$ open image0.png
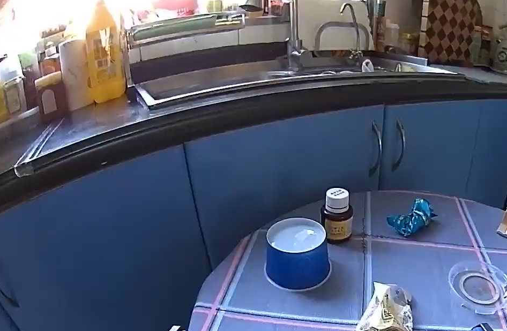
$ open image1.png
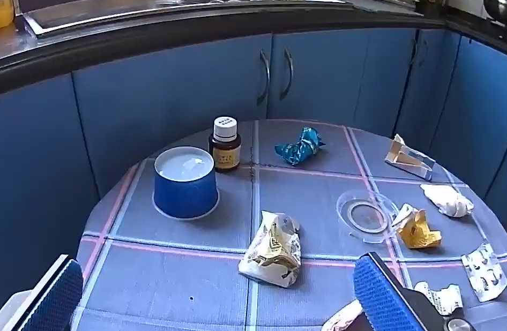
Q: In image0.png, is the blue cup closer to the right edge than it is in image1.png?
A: yes
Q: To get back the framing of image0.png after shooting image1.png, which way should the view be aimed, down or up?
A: up
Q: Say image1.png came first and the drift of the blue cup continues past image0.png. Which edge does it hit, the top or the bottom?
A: the bottom
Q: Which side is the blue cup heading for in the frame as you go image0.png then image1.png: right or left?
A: left
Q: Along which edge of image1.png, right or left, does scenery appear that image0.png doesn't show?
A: right
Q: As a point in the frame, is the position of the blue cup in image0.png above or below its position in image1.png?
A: below
